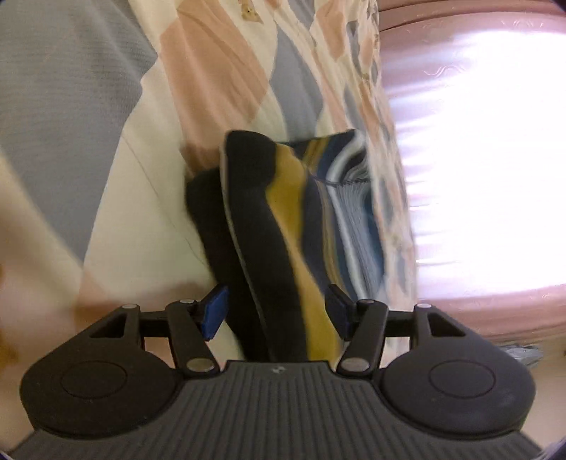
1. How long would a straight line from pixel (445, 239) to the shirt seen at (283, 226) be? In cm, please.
Around 171.7 cm, point to point.
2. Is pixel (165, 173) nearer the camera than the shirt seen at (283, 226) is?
Yes
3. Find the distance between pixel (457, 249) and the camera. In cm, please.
It's 148.4 cm away.
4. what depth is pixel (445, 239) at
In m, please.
About 1.511 m from the camera.
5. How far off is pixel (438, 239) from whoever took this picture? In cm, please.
Maybe 153.4 cm.
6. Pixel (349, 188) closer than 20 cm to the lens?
No
